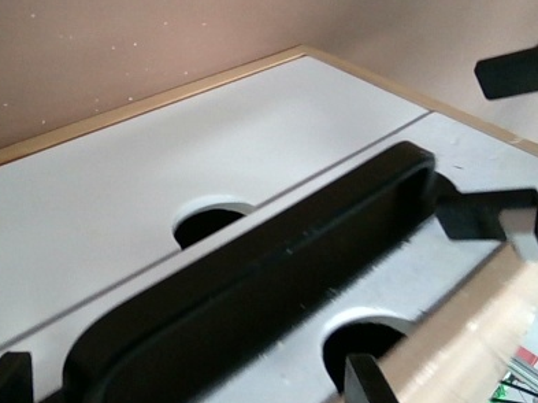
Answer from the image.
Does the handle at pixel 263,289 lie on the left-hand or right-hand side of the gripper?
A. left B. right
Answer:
B
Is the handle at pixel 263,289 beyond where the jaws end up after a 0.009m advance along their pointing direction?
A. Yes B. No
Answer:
A
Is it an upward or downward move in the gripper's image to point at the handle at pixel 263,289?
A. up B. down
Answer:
A
